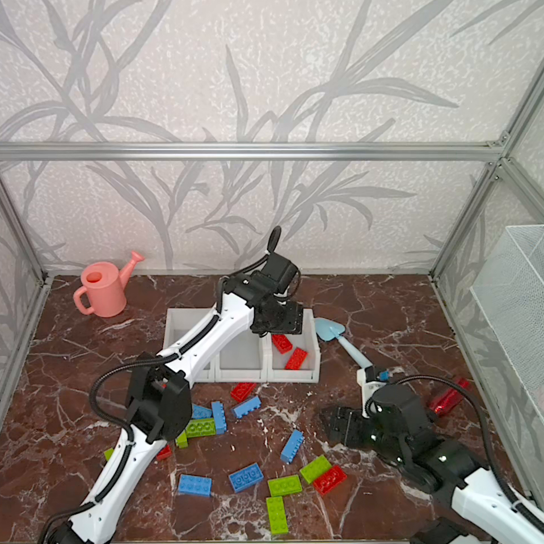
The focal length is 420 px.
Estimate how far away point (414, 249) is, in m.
1.222
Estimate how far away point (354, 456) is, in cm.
89.1
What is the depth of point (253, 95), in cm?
89.0
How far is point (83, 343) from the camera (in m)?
1.076
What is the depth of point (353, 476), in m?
0.860
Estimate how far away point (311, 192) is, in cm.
107.5
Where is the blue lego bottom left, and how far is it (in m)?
(188, 484), 0.835 m
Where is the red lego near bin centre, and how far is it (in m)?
(241, 392), 0.960 m
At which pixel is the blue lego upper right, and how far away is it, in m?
(254, 403), 0.938 m
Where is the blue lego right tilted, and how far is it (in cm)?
(295, 439), 87.9 cm
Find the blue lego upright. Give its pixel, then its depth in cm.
(217, 409), 93.5 cm
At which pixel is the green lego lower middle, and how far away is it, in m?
(287, 485), 0.840 m
